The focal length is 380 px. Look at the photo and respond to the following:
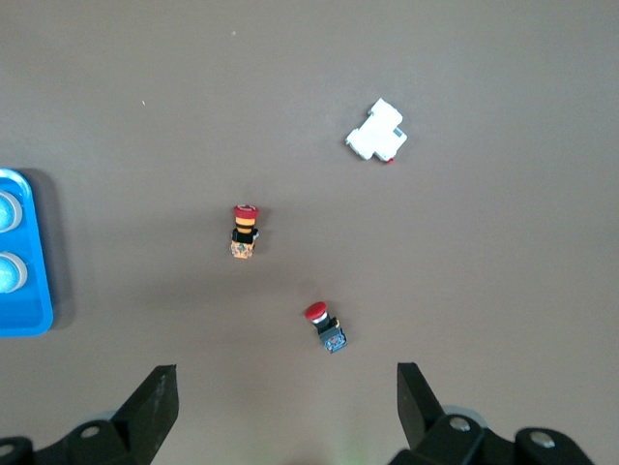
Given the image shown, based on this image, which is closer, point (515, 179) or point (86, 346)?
point (515, 179)

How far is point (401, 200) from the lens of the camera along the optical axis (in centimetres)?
58.5

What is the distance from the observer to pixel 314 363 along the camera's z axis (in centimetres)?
64.0

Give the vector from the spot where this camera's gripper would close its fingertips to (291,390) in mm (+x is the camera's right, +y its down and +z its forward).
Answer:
(-24, 213, 486)

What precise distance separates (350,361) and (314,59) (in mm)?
486

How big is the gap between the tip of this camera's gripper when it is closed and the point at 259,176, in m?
0.444

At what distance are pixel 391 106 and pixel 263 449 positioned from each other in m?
0.628

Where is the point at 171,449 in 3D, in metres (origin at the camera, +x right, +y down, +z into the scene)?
(-0.253, 0.391, 0.672)

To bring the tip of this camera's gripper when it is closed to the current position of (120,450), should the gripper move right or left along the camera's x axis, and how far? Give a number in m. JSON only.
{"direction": "left", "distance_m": 0.037}

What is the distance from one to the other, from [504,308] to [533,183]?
0.209m

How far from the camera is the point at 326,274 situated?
60.9cm

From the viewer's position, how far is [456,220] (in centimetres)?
59.2

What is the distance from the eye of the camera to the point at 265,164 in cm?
57.3

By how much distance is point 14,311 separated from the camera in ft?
2.015

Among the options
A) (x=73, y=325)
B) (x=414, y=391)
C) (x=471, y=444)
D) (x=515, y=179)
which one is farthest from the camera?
(x=73, y=325)

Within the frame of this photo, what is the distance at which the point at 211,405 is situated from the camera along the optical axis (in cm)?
65.5

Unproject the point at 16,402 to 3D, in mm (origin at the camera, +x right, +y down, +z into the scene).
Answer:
(-516, 295, 651)

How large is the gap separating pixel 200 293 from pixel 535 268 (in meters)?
0.550

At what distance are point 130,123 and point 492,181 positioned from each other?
0.562 meters

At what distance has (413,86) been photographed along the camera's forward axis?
55.2cm

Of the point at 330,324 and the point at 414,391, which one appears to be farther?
the point at 330,324

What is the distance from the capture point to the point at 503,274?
61.1 cm

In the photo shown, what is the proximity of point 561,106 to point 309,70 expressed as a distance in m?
0.383

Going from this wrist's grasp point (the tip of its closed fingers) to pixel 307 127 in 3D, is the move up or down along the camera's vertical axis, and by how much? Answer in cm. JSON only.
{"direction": "up", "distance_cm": 22.0}

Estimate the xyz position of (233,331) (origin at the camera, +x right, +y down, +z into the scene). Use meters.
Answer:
(-0.131, 0.164, 0.627)

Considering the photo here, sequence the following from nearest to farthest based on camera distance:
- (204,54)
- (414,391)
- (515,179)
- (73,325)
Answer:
1. (414,391)
2. (204,54)
3. (515,179)
4. (73,325)
